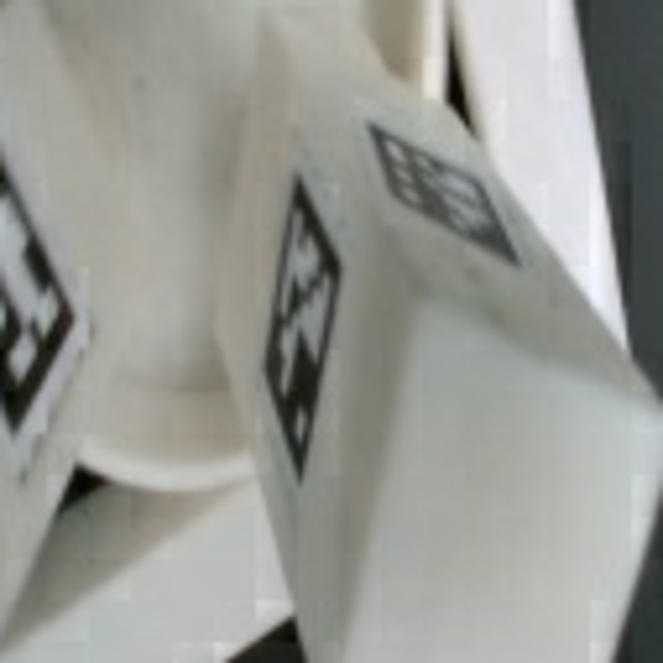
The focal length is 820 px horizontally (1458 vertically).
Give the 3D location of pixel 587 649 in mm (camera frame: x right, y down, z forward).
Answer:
(32, 23, 101)

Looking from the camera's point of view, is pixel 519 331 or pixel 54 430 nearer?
pixel 519 331

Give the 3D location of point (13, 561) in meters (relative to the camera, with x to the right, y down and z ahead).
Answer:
(-0.041, 0.017, 0.112)

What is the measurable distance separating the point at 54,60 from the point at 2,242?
3.0cm

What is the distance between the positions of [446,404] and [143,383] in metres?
0.106

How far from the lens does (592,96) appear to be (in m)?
0.185

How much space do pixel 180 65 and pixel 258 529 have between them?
55 mm

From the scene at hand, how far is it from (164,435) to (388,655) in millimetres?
85

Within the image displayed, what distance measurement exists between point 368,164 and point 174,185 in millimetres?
74

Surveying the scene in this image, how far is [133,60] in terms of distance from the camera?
17.1 centimetres

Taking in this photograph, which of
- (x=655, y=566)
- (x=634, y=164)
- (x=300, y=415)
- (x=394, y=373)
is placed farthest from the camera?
(x=655, y=566)

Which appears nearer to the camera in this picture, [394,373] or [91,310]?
[394,373]

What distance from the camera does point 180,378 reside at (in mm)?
185

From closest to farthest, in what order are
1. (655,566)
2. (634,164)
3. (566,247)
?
(566,247), (634,164), (655,566)

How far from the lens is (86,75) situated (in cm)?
17.2

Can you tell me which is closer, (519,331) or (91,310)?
(519,331)

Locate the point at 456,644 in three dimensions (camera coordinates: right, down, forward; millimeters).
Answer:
(15, 22, 100)

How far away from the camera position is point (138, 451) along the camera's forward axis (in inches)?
6.62

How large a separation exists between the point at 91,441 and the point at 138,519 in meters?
0.019

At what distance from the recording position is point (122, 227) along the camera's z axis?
0.154 meters

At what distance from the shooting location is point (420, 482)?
94mm

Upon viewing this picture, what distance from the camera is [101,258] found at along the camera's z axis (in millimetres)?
146

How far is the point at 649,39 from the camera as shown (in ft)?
0.599
